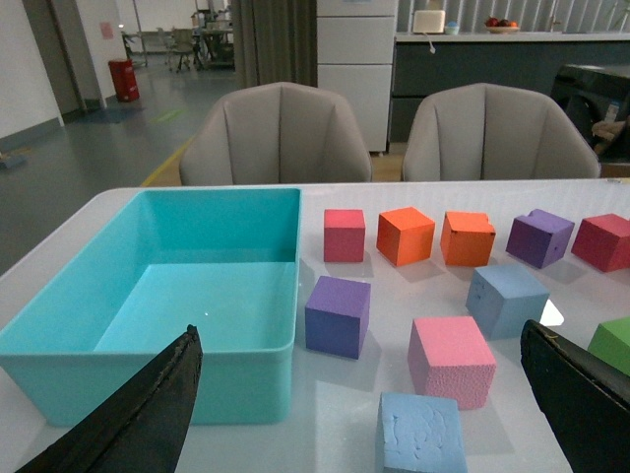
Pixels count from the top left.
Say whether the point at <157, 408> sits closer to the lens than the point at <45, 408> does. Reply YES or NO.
YES.

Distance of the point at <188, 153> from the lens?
36.2 inches from the camera.

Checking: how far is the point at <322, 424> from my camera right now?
It's roughly 13.9 inches from the lens.

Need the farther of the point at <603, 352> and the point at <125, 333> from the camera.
The point at <125, 333> is the more distant one.

